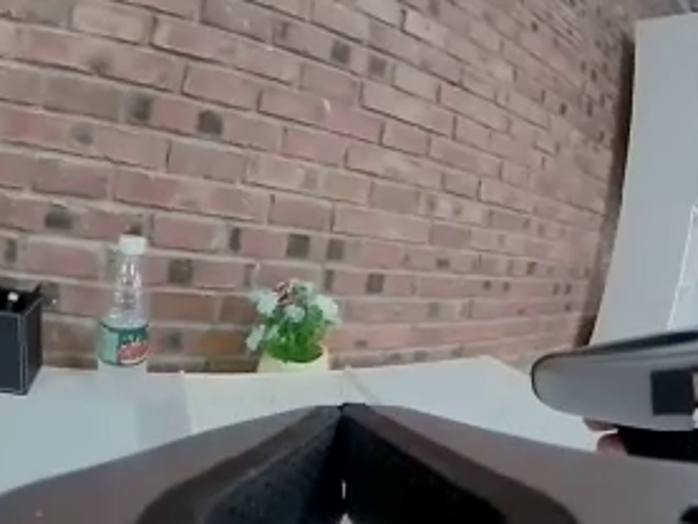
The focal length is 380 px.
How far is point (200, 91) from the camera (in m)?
0.55
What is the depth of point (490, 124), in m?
0.85
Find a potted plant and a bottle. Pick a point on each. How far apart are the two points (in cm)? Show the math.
Potted plant: pixel (293, 313), depth: about 55.1 cm
Bottle: pixel (127, 323), depth: about 43.8 cm
Gap across the image: about 20.2 cm
Depth gap = 55.1 - 43.8 = 11.3 cm
Distance = sqrt(gap across the image^2 + depth gap^2) = sqrt(20.2^2 + 11.3^2) = 23.1 cm
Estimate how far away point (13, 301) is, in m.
0.43
